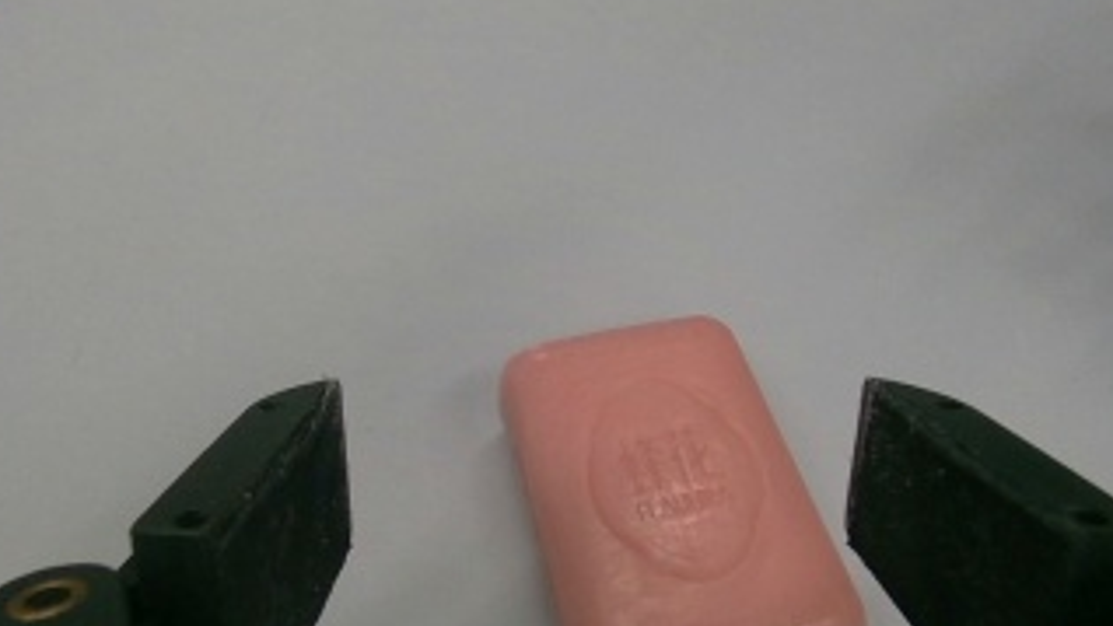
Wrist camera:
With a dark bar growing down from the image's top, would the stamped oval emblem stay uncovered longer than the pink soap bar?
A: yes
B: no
B: no
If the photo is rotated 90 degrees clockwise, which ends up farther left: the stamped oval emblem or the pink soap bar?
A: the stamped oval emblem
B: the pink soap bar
B: the pink soap bar
